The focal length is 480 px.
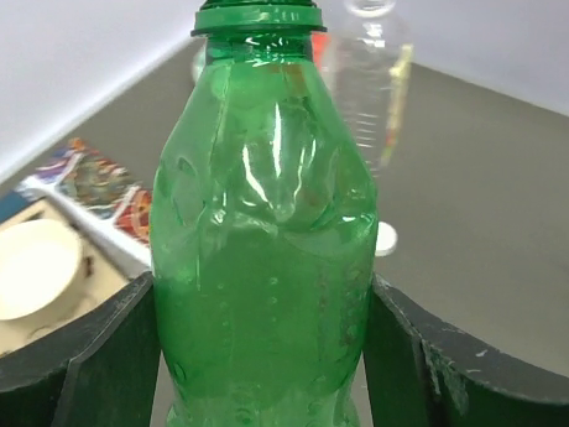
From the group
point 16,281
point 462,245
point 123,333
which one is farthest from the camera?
point 462,245

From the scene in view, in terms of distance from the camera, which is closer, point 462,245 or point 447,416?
point 447,416

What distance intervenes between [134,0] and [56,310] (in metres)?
0.508

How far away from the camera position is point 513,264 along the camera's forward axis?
1.716 feet

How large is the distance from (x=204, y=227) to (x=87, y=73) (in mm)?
718

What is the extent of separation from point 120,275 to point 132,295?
1.401 feet

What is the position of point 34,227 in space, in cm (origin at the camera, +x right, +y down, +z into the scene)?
(-26.9, 1.5, 50.4)

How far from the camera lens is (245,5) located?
0.343 ft

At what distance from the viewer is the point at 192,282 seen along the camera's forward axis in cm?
11.2

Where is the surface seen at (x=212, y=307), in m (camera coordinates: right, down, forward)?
(-0.017, 0.022, 0.111)

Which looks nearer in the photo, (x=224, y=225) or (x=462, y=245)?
(x=224, y=225)

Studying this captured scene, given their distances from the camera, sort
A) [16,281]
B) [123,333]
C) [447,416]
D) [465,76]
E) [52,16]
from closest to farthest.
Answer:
[447,416] < [123,333] < [16,281] < [52,16] < [465,76]

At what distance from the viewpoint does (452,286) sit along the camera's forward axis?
51.1cm

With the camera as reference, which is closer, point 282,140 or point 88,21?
point 282,140

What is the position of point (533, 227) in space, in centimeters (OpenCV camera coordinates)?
(27.7, 1.5, 54.9)

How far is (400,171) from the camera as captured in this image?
0.612 m

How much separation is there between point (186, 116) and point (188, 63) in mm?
717

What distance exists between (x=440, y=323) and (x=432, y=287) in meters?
0.430

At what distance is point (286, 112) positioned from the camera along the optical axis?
108 mm

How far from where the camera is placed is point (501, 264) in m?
0.524

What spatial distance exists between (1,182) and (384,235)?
0.526m

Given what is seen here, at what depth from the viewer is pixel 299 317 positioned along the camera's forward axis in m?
0.111

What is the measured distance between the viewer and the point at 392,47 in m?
0.471
